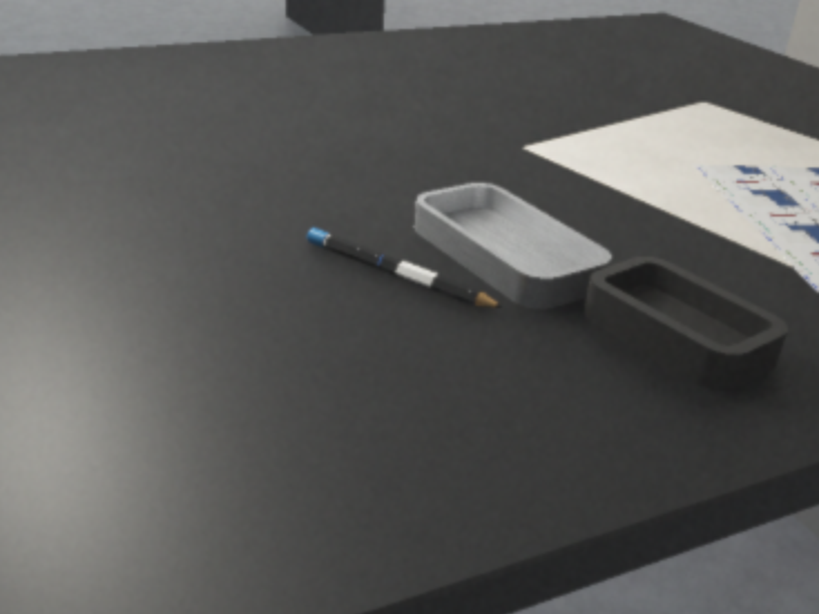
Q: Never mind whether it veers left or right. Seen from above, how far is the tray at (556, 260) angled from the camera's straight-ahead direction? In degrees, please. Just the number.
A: 36
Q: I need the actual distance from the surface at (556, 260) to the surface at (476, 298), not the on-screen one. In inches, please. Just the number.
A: 3
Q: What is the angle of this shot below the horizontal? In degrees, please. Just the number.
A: 30
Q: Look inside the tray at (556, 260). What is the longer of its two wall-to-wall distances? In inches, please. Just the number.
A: 5
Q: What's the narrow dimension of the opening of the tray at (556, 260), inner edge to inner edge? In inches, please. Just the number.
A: 2
